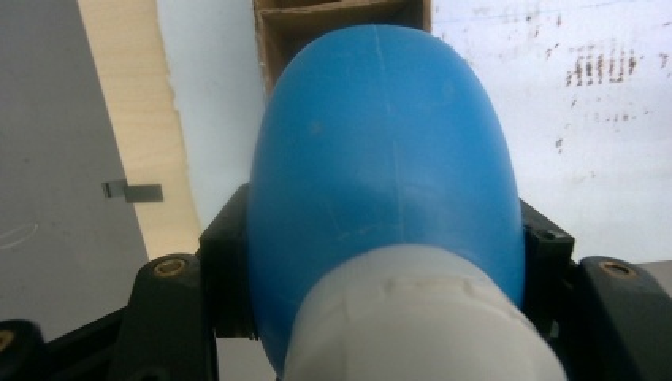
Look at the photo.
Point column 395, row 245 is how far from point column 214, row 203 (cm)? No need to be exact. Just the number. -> 37
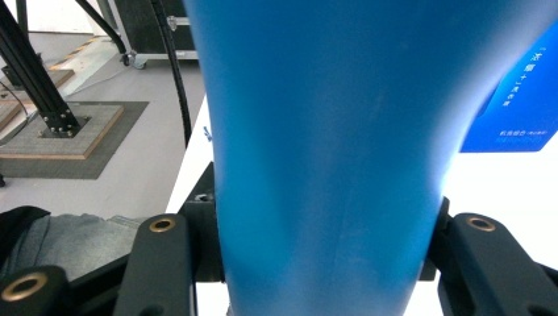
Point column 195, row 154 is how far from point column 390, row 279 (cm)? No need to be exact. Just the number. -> 27
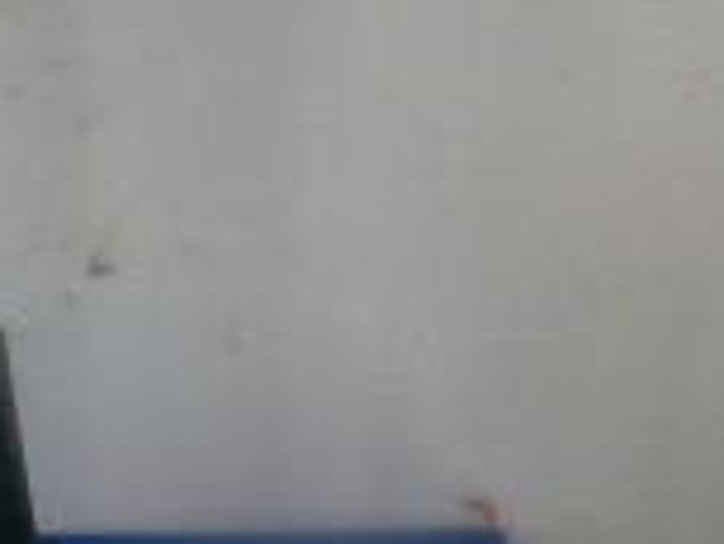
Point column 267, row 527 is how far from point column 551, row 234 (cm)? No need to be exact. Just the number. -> 12
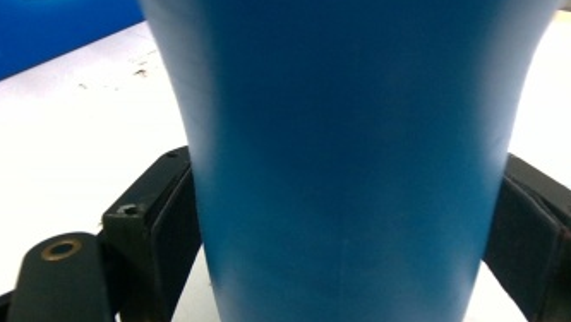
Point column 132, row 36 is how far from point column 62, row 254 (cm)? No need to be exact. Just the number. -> 32
